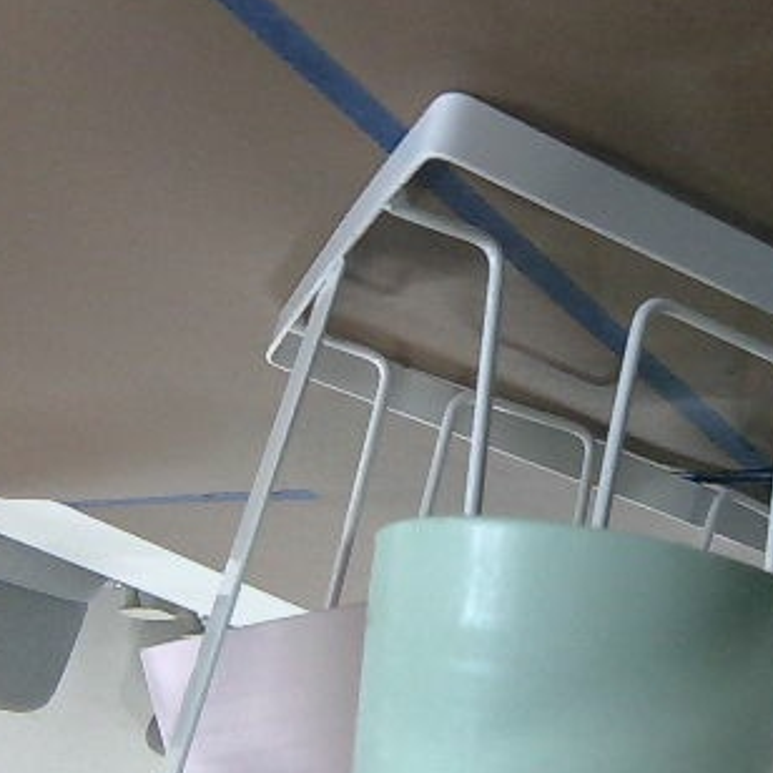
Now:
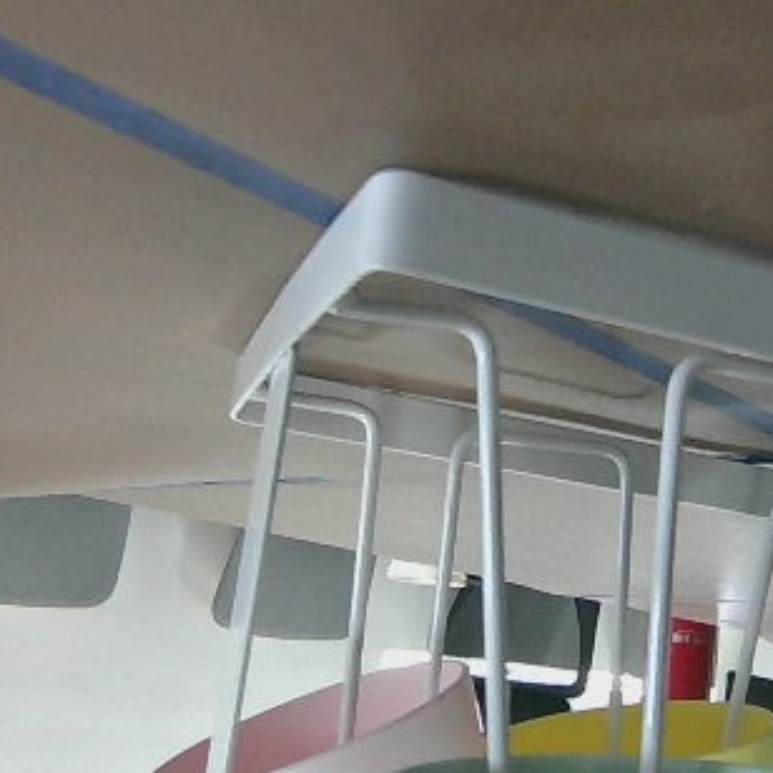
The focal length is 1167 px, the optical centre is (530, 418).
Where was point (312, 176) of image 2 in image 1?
[392, 98]
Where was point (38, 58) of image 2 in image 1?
out of view
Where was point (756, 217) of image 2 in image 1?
[713, 166]
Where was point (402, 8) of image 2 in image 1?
out of view
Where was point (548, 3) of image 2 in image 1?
out of view
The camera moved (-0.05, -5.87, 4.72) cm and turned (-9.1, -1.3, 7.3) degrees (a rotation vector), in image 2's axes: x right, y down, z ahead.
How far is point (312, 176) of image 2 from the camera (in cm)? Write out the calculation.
Same point in image 1: (392, 98)
Lens distortion: small
With the camera's turn undone = (392, 98) rotated by (9.1, 1.3, -7.3) degrees = (358, -90)
Disparity in y = -90 - 176 = -266 px
Pixels from centre = -90 - 418 = -508 px
Depth = (focal length * move down - pixels from centre * move ahead) / disparity = (1167 * (-5.87) - (-508) * 4.72) / (-266) = (-6850.29 - (-2397.76)) / (-266) = -4452.53 / (-266) = 16.7 cm
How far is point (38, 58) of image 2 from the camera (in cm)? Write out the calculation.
Same point in image 1: out of view, so can't triangulate
Depth ~ 14.1 cm
